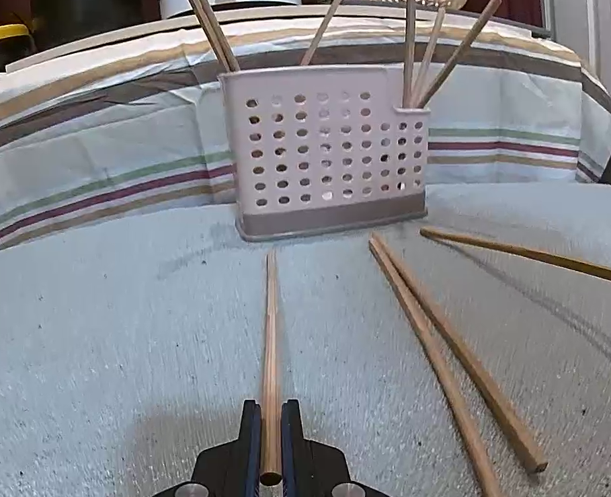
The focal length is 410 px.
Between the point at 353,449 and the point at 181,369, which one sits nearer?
the point at 353,449

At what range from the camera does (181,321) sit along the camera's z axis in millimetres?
252

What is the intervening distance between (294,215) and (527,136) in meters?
0.460

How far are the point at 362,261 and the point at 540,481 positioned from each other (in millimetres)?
210

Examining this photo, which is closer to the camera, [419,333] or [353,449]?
[353,449]

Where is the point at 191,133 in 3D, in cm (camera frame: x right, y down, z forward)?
(-14.7, -15.6, 52.1)

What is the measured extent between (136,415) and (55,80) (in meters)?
0.492

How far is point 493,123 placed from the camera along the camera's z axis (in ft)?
1.924

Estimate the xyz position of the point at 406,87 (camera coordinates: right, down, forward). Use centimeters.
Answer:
(9.3, -14.8, 35.2)

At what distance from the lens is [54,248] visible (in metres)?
0.386

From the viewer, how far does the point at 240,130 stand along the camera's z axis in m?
0.331

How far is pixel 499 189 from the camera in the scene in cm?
48.3

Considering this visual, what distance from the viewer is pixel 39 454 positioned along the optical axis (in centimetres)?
14.9

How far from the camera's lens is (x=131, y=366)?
21.2cm

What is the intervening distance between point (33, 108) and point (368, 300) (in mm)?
511

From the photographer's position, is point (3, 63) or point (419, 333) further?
point (3, 63)

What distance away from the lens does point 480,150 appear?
0.598m

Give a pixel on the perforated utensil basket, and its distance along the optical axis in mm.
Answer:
[329, 153], 351 mm
